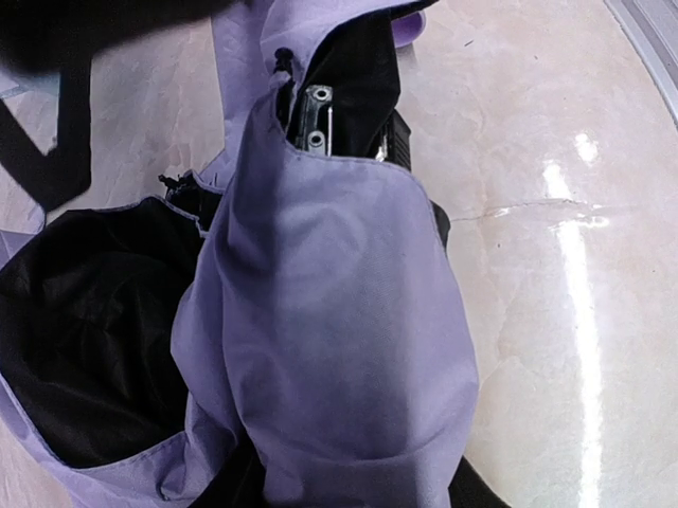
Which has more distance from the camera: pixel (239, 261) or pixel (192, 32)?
Pixel (192, 32).

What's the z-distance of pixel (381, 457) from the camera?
Approx. 0.061 m.

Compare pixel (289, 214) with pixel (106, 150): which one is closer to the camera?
Pixel (289, 214).

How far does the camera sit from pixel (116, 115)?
Approx. 0.197 m.

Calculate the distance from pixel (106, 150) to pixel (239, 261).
Approx. 0.180 m.

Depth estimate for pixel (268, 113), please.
Approx. 0.080 m.

